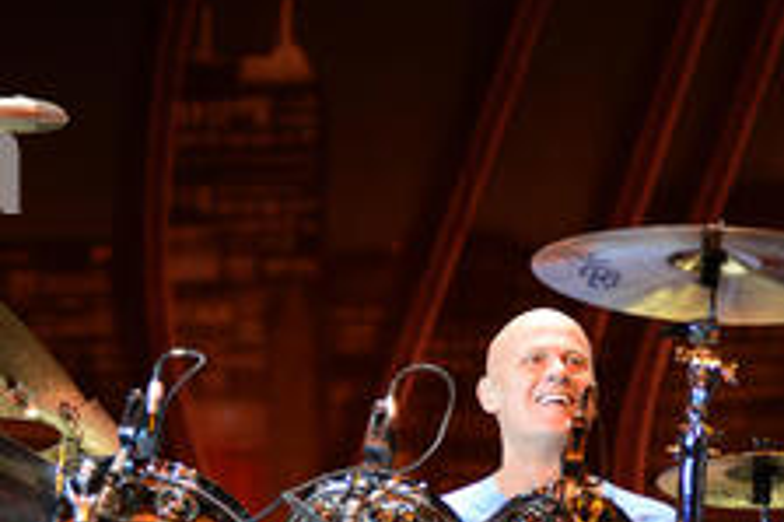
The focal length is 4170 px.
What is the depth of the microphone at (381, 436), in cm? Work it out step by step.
Edges: (387, 390), (379, 472)
Physical span across the line of sight ≈ 16.9 cm
Apparent span = √((387 − 379)² + (472 − 390)²) = 82 px
Distance = focal length × physical span ÷ apparent span = 4170 × 16.9 ÷ 82 = 859.4 cm
